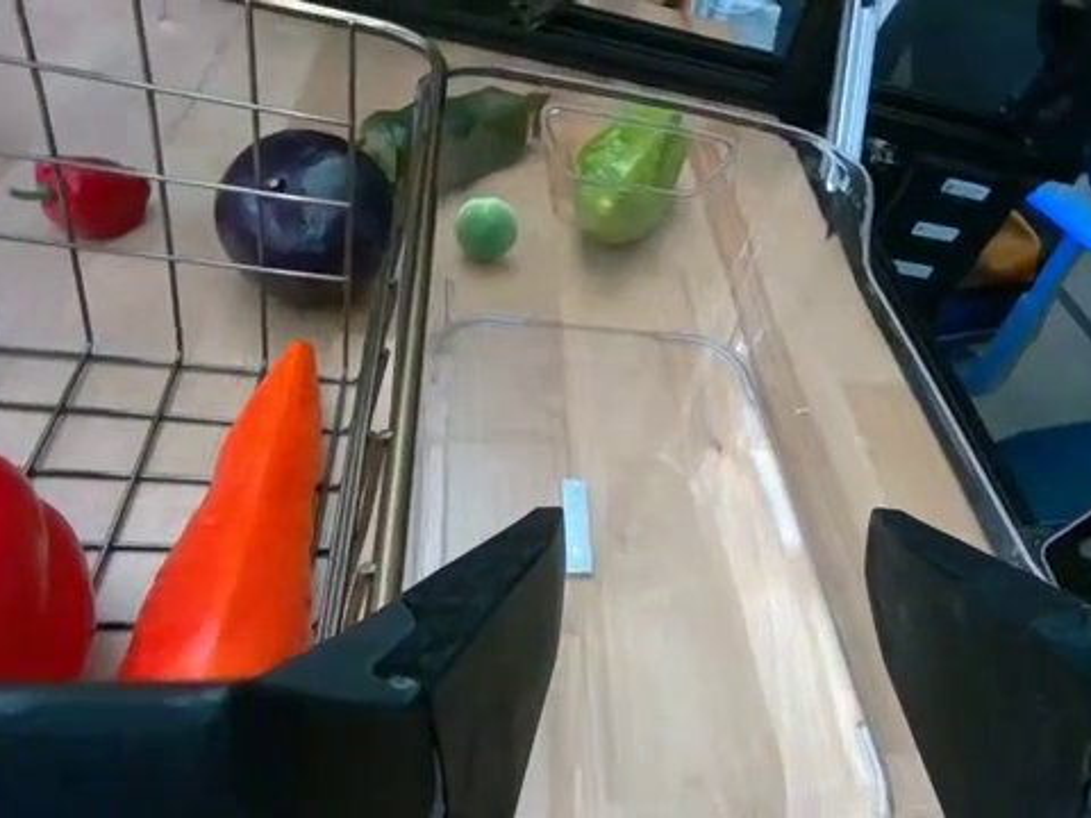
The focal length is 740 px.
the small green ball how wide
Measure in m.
I'd say 0.029 m.
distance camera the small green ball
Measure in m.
Maybe 0.345 m.
